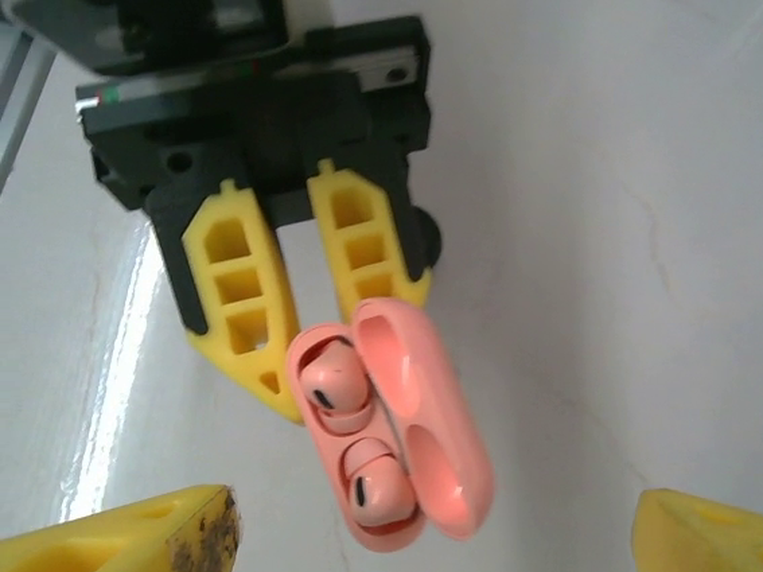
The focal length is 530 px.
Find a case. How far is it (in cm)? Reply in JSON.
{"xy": [420, 417], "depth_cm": 11.8}
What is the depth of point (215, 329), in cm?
13.7
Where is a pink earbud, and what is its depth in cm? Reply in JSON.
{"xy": [381, 490], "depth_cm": 12.4}
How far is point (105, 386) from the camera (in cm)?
28.3
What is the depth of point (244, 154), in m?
0.146
